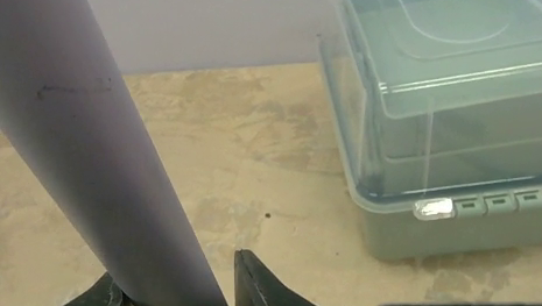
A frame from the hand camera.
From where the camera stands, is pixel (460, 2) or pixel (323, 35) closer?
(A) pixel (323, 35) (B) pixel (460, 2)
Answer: (B) pixel (460, 2)
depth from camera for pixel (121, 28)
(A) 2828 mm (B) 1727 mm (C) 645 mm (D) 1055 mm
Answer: (C) 645 mm
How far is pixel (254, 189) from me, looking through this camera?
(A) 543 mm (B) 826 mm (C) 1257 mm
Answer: (A) 543 mm
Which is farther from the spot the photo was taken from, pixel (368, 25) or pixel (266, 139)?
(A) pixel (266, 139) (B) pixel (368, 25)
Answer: (A) pixel (266, 139)
